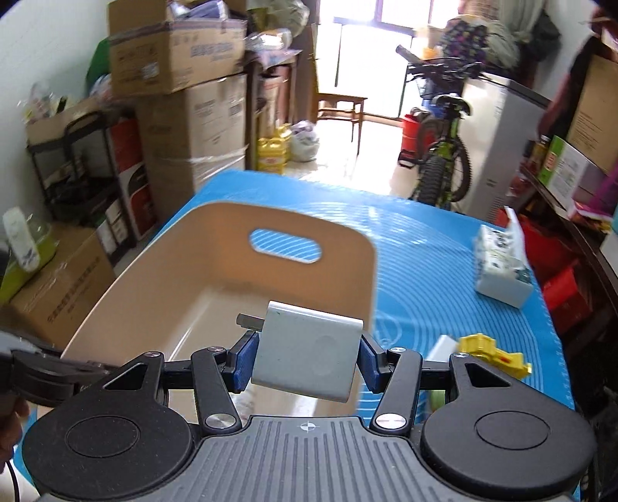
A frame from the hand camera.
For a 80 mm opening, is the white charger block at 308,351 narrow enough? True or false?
True

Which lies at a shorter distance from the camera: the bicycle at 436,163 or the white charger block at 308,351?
white charger block

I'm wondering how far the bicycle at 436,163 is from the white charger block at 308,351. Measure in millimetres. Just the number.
736

